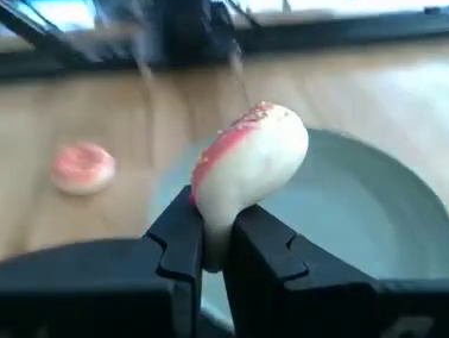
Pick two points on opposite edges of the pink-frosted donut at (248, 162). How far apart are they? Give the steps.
Real size ≈ 1.7 cm
Edge pixels: (202, 154), (262, 199)
Size in pixels = sqrt((262 - 202)^2 + (199 - 154)^2) = 75 px
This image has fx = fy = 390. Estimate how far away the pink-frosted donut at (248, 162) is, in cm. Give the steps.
Distance = focal length * real size / size in pixels = 390 * 1.7 / 75 = 8.8 cm
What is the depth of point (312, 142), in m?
0.304
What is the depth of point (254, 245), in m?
0.070
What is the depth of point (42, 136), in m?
0.372
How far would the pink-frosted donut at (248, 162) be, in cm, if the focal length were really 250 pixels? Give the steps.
Distance = focal length * real size / size in pixels = 250 * 1.7 / 75 = 5.7 cm
